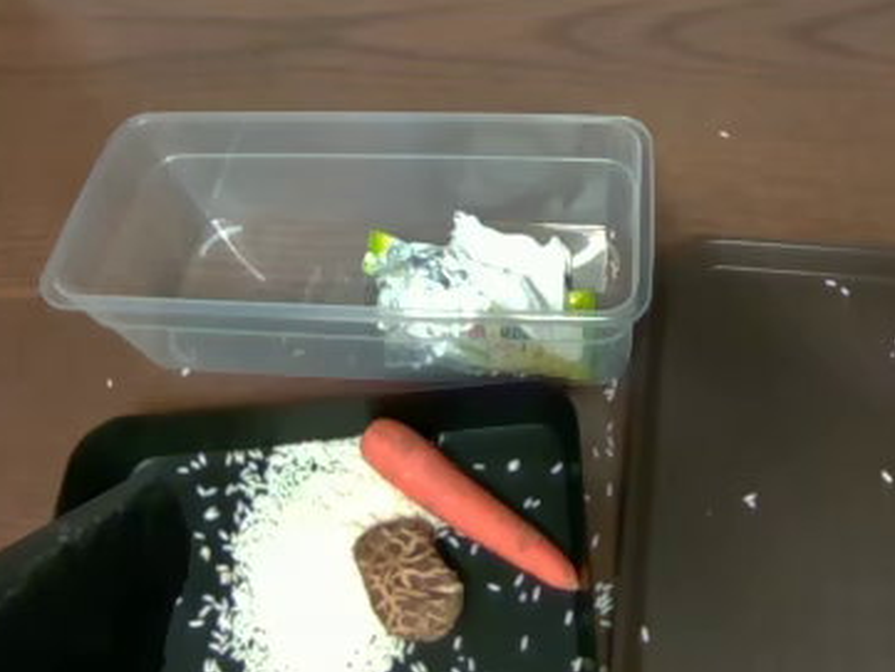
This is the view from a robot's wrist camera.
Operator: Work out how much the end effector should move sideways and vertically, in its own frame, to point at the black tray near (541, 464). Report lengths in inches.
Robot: You'd move 0.6 inches to the left and 9.4 inches down.
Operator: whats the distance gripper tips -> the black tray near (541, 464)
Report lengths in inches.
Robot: Estimated at 14.2 inches.
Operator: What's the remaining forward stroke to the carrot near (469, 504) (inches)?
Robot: Close to 9.4 inches.
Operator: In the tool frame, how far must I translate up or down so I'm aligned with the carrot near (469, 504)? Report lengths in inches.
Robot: The TCP, moving up or down in the end effector's frame to center on the carrot near (469, 504), needs to go 9.3 inches down.
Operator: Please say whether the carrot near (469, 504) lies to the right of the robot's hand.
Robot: no
